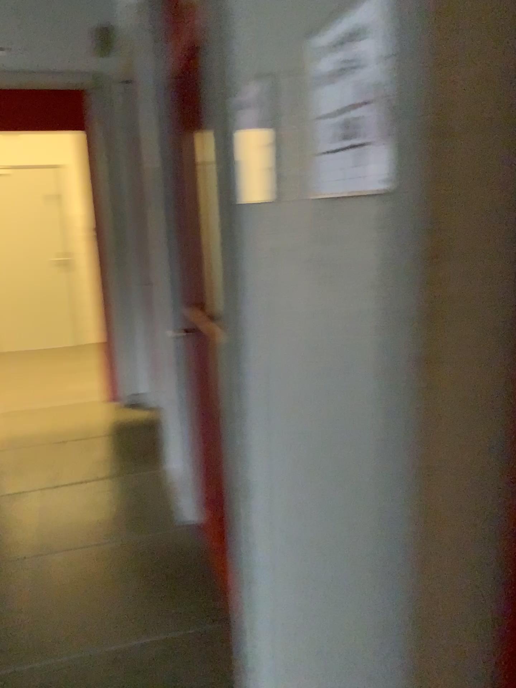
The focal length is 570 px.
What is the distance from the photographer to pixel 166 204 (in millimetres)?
1997

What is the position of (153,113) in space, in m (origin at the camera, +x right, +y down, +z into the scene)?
(-0.39, -0.85, 2.19)

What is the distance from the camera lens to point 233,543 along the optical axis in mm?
1353

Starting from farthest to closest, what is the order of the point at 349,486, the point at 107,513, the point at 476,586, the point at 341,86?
the point at 107,513 → the point at 349,486 → the point at 341,86 → the point at 476,586

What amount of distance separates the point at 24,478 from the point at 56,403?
132cm

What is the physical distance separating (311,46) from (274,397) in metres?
0.54

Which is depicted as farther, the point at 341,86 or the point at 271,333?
the point at 271,333

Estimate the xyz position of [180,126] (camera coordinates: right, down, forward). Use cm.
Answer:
(-22, -59, 161)

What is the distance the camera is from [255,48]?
892 millimetres

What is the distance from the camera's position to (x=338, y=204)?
2.30 feet

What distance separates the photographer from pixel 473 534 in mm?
607

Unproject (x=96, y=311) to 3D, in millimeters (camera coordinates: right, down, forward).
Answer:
(-1235, -190, 4430)

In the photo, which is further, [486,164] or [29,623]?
[29,623]

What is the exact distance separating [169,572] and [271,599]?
4.69ft

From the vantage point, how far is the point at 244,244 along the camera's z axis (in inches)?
41.2

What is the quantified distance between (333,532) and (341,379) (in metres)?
0.22

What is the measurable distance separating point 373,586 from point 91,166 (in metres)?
4.11

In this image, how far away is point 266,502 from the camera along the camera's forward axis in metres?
1.08

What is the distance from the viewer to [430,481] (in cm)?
64

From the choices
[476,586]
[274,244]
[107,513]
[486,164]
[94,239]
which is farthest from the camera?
[94,239]

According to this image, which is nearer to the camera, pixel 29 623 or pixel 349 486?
pixel 349 486

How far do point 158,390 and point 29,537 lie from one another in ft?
3.06

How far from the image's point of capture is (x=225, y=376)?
1255 millimetres
